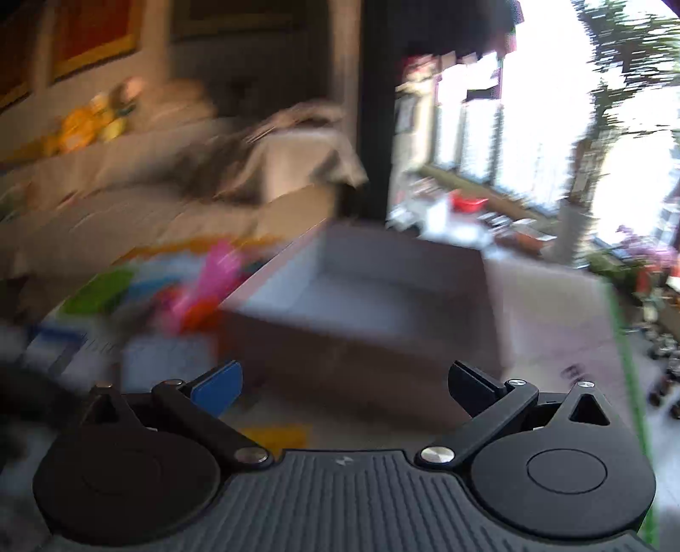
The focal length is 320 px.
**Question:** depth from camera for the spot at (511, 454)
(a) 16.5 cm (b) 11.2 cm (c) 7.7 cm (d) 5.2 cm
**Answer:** (d)

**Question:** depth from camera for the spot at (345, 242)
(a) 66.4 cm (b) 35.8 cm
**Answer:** (b)

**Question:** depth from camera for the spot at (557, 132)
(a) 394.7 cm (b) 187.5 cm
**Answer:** (b)

